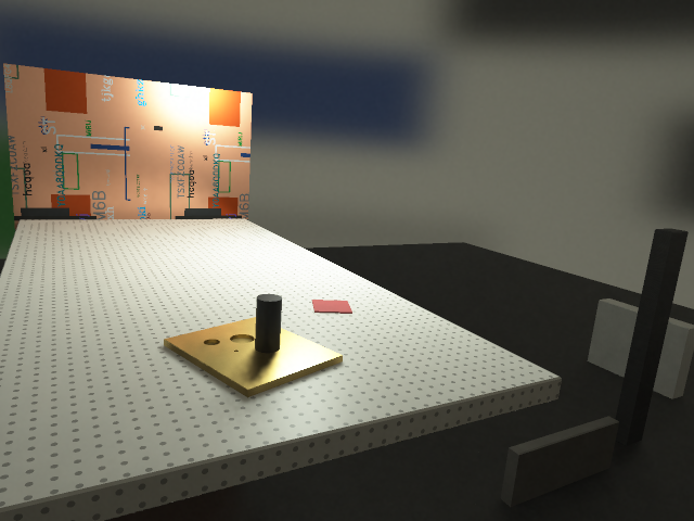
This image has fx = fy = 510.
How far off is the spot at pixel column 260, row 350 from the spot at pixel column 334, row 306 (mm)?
218 mm
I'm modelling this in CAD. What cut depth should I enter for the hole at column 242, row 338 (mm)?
5 mm
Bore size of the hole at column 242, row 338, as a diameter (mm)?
29 mm
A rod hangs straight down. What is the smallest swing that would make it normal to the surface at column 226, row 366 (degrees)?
0 deg
